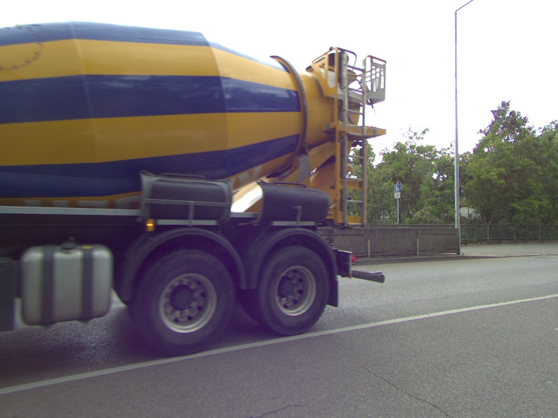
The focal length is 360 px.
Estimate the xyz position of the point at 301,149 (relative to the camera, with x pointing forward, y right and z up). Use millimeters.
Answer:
(4922, 313, 778)

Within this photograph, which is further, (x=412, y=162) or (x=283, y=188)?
(x=412, y=162)

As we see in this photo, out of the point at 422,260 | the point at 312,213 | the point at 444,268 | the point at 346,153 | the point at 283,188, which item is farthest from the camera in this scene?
the point at 422,260

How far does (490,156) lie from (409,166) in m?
6.40

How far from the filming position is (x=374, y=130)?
17.4ft

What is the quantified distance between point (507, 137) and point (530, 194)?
5828mm

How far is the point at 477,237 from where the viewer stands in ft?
70.8

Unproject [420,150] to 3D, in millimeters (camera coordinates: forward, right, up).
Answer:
(29631, 11607, 4643)

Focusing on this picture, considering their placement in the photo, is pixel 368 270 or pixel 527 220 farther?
pixel 527 220

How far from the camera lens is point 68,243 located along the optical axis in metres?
2.99

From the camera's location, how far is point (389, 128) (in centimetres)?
544

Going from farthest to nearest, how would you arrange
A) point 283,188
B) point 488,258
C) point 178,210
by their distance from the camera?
point 488,258 → point 283,188 → point 178,210

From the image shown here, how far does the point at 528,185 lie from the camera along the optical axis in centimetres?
2400

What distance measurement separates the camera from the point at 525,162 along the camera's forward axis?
24.0 m

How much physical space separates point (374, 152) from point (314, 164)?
0.91 m

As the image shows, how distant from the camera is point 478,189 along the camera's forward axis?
24.0 m

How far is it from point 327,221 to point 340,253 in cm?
45

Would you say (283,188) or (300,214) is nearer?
(300,214)

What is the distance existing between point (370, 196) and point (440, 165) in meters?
21.4

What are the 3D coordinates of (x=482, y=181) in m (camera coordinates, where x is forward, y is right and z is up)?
(23.53, 13.29, 1.72)

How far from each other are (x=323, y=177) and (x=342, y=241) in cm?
95

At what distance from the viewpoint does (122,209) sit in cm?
363

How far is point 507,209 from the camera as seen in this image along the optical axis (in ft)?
76.6
